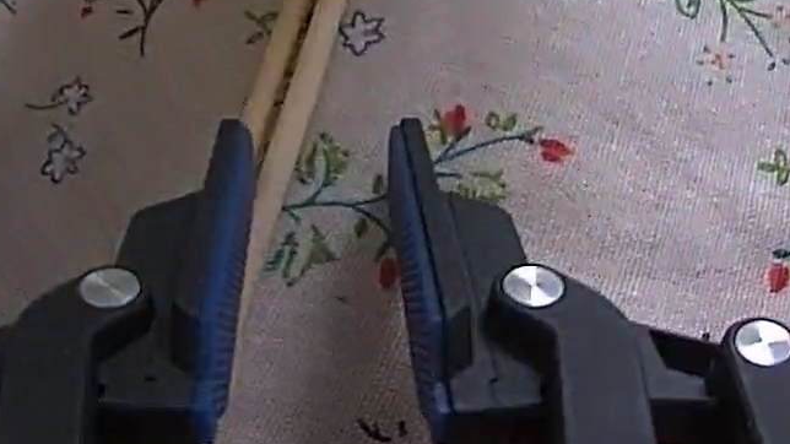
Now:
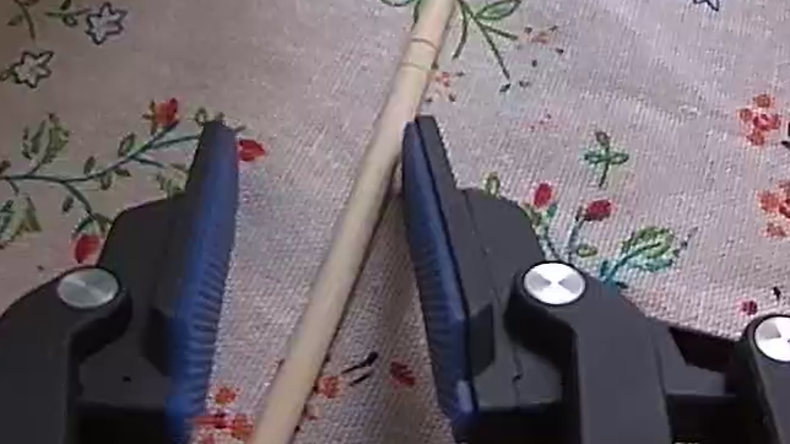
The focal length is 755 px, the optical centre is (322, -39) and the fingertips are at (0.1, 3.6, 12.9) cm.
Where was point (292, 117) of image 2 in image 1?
[588, 112]
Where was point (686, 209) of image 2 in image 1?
out of view
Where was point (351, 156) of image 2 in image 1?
[652, 147]
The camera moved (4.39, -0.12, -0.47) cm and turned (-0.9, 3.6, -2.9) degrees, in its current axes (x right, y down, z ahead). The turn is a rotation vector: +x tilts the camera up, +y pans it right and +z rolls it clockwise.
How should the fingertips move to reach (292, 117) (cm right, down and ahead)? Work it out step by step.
Same point in image 1: (588, 112)
Lens distortion: large, but it has little effect on this depth
With the camera's turn undone = (588, 112) rotated by (0.9, -3.6, 2.9) degrees = (528, 109)
Disparity in x = 528 − 292 = 236 px
Pixels from centre = 528 − 322 = 206 px
Depth = (focal length × move right − pixels from centre × move ahead) ÷ disparity = (755 × 4.39 − 206 × (-0.47)) ÷ 236 = (3314.45 − (-96.82)) ÷ 236 = 3411.27 ÷ 236 = 14.5 cm
Right of the camera = (x − centre x) × depth ÷ focal length = (292 − 322) × 14.5 ÷ 755 = -0.6 cm
Down from the camera = (y − centre y) × depth ÷ focal length = (117 − (-39)) × 14.5 ÷ 755 = 3.0 cm
Offset = (right, down, depth) − fingertips = (-0.6, 3.0, 14.5) − (0.1, 3.6, 12.9) = (-0.7, -0.6, 1.6) cm
Between the fingers? no
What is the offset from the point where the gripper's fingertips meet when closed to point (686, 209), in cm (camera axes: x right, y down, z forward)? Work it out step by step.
Same point in image 1: out of view, so can't triangulate
Estimated depth ≈ 11.6 cm
Right of the camera ≈ 6.4 cm
Down from the camera ≈ 4.3 cm
Offset = (right, down, depth) − fingertips = (6.4, 4.3, 11.6) − (0.1, 3.6, 12.9) = (6.3, 0.7, -1.3) cm
Between the fingers? no
